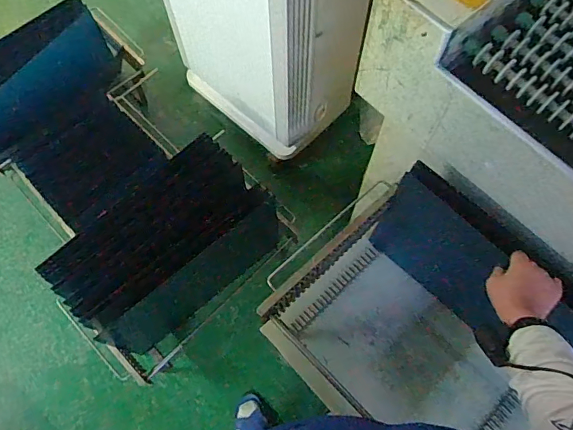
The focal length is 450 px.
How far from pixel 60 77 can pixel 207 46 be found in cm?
67.8

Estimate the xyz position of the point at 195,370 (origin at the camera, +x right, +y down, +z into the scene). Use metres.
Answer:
(-0.297, 0.509, 1.457)

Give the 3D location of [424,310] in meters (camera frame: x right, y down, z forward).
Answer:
(0.326, 0.225, 1.053)

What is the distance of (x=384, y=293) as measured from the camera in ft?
3.517

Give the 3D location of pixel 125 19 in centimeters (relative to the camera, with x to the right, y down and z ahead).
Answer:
(-81.4, -98.4, 224.9)

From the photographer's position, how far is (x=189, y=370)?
4.770ft

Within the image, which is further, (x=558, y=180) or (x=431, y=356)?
(x=431, y=356)

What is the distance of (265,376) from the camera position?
4.803ft

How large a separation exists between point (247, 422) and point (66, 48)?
5.176 feet

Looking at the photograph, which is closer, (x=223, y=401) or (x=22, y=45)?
(x=223, y=401)

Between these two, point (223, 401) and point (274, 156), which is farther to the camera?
point (274, 156)

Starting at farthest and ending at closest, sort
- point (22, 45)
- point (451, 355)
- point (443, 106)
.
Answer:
point (22, 45) > point (451, 355) > point (443, 106)

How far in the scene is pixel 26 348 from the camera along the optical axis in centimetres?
152.9

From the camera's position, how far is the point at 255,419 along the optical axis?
1.424 m

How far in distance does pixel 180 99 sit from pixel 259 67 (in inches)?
28.62

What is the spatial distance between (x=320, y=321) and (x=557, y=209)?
55.0 cm

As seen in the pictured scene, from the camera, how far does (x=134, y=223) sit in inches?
57.74

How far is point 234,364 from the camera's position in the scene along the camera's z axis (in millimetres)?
1471

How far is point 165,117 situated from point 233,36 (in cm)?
77.4

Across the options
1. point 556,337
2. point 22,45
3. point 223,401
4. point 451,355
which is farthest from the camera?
point 22,45

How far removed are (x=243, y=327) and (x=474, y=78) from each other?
1054mm

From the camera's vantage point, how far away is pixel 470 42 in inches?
29.74

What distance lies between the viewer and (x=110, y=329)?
4.614 ft
